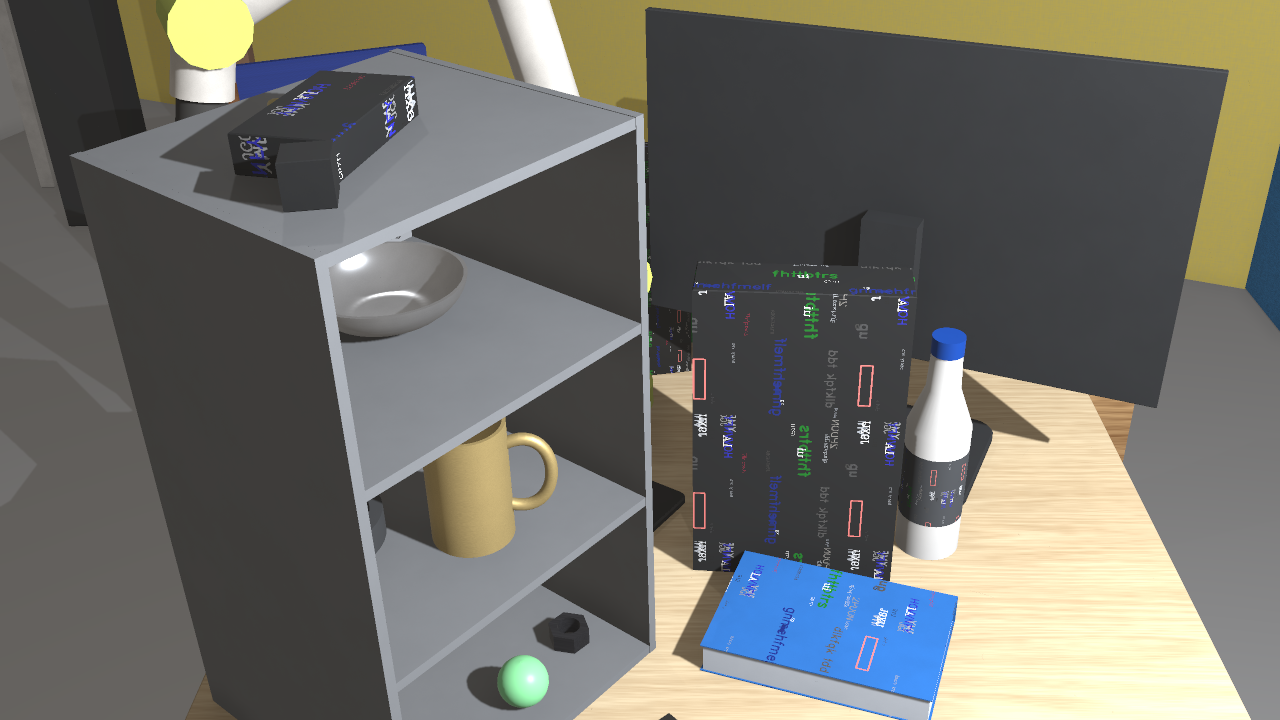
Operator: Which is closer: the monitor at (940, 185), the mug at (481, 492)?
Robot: The mug
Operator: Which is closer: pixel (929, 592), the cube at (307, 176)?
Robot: The cube at (307, 176)
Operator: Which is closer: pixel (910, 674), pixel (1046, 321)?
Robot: Pixel (910, 674)
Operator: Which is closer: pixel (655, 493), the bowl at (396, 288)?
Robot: The bowl at (396, 288)
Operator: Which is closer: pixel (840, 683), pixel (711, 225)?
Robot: Pixel (840, 683)
